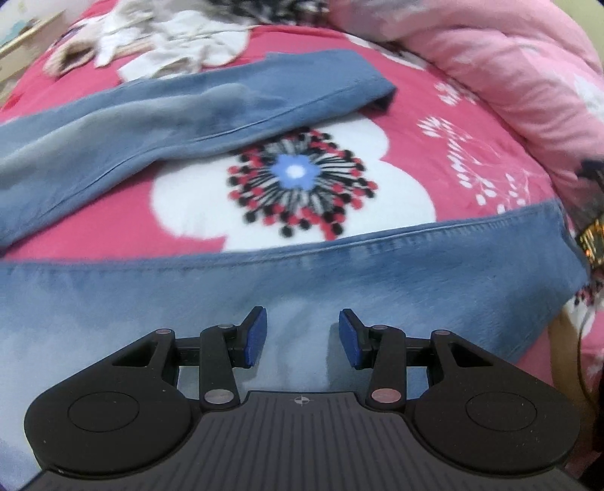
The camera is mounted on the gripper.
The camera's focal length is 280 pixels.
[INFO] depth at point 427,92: 0.349m.
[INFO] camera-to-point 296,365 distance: 0.153m.
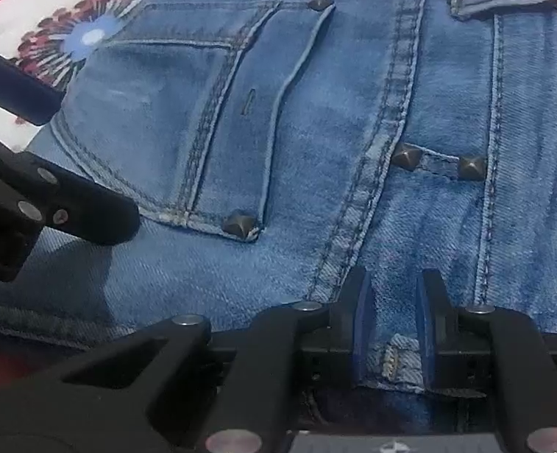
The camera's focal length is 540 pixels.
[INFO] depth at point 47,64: 0.310m.
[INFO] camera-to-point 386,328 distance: 0.144m.
